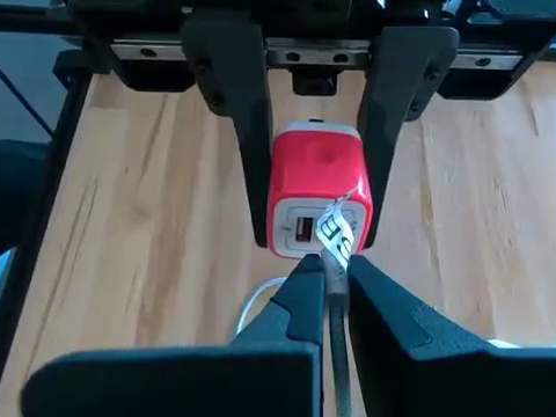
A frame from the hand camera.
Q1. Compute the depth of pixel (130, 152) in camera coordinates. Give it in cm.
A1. 38cm

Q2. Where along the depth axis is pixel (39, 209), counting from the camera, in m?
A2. 0.35m

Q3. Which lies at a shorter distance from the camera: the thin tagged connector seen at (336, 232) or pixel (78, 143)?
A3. the thin tagged connector seen at (336, 232)

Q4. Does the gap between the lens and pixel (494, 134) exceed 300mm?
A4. yes

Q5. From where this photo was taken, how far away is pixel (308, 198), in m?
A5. 0.11m

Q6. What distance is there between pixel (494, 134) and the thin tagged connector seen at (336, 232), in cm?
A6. 37cm

